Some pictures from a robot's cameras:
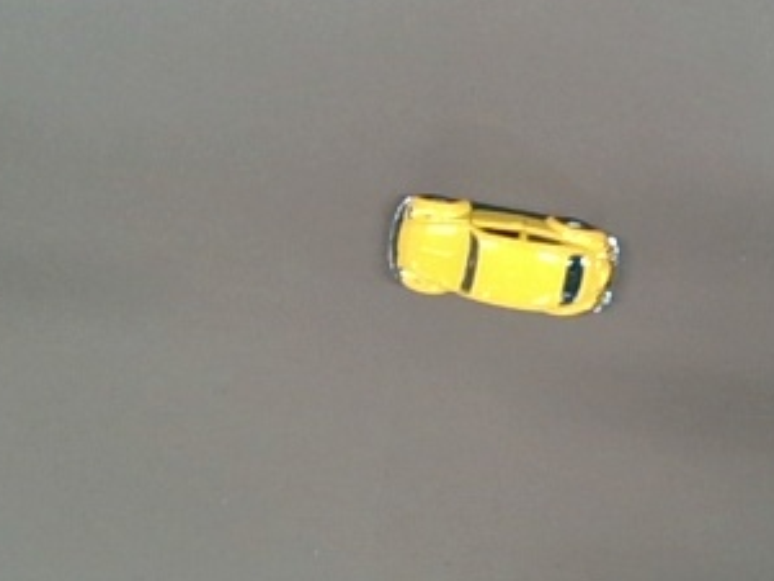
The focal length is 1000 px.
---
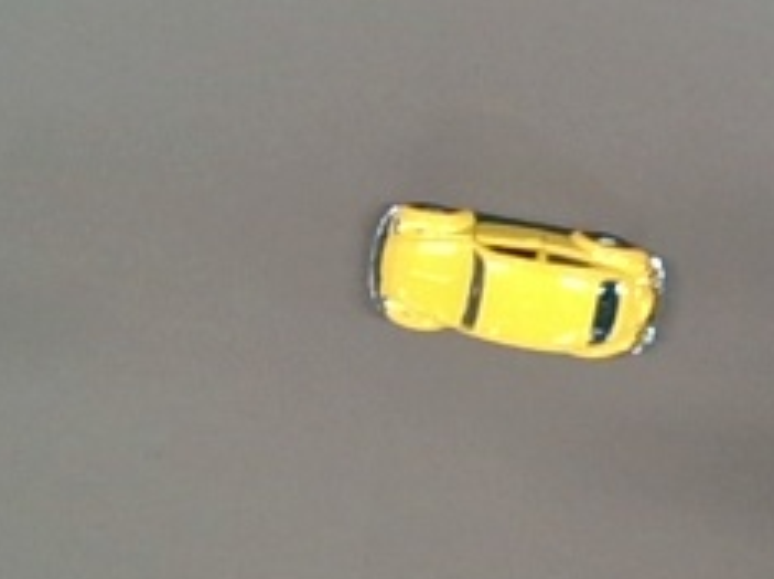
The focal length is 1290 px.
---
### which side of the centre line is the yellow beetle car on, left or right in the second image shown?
Right

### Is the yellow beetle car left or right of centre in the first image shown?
Right

